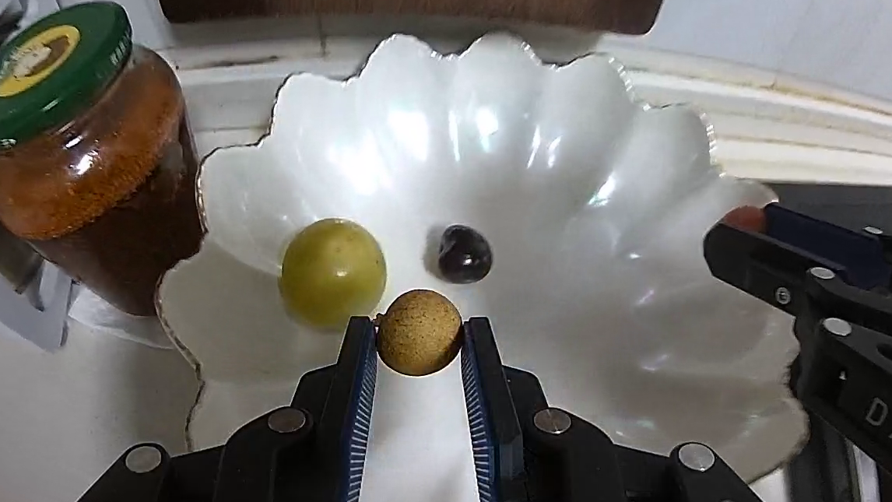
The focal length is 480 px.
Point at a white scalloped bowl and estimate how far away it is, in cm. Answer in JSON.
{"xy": [580, 163], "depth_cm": 27.5}
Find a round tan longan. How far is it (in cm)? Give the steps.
Location: (420, 332)
Edge pixels: (417, 377), (421, 289)
Apparent span = √((421 − 417)² + (377 − 289)²) = 88 px
Real span ≈ 2.3 cm
Depth = focal length × real span / apparent span = 480 × 2.3 / 88 = 12.5 cm
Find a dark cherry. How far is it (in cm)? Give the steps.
Location: (465, 253)
Edge pixels: (462, 284), (468, 226)
Apparent span = √((468 − 462)² + (284 − 226)²) = 58 px
Real span ≈ 2.8 cm
Depth = focal length × real span / apparent span = 480 × 2.8 / 58 = 23.2 cm
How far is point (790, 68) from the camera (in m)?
0.284
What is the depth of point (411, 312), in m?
0.118
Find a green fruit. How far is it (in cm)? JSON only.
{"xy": [332, 274], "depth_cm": 19.7}
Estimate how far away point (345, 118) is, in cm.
24.9
